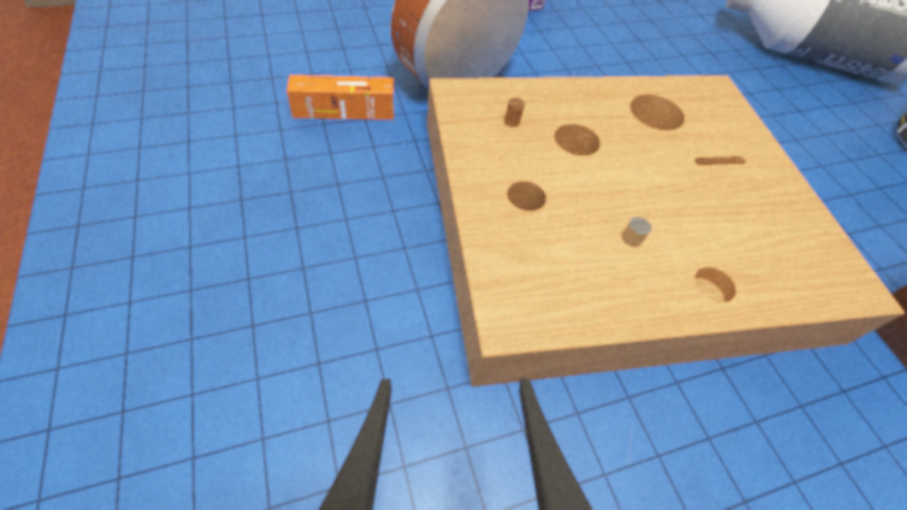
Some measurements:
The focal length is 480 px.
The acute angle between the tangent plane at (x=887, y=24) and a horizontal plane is 66°.
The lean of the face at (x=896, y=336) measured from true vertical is 0°.
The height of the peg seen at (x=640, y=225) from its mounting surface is 0.010 m.
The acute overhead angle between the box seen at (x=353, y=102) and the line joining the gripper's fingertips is 5°.
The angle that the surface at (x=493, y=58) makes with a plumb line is 0°.
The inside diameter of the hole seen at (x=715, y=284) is 0.018 m.
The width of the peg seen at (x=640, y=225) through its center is 0.010 m.
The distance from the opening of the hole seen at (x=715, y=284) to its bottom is 0.010 m.
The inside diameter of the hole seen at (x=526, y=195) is 0.019 m.
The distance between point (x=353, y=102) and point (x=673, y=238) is 0.195 m.
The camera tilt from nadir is 35°.
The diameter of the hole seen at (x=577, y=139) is 0.025 m.
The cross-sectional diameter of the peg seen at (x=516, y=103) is 0.009 m.
